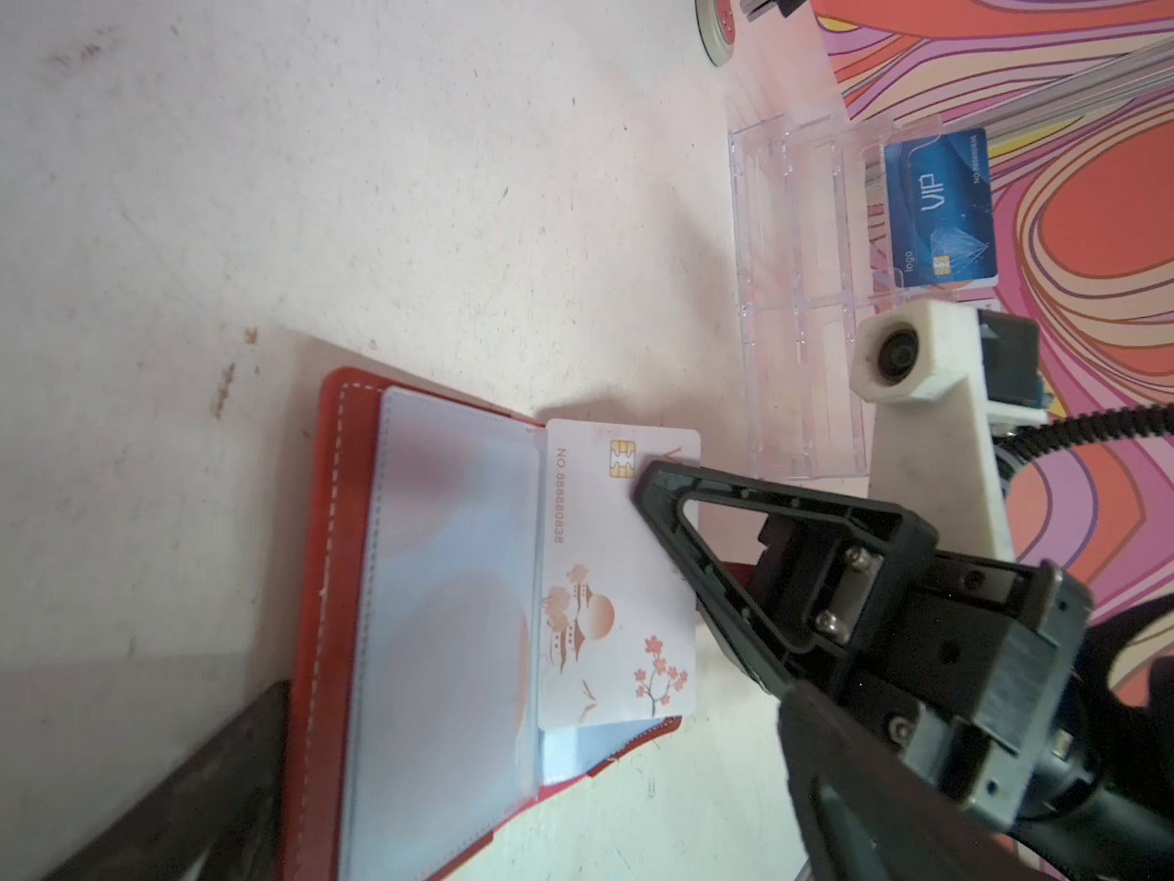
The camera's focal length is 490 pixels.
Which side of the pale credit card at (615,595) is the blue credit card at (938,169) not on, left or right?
Left.
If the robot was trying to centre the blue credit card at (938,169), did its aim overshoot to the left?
Yes.
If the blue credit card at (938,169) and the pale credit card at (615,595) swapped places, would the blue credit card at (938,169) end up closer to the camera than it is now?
Yes.
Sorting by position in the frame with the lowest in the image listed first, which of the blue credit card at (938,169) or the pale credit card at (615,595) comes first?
The pale credit card.
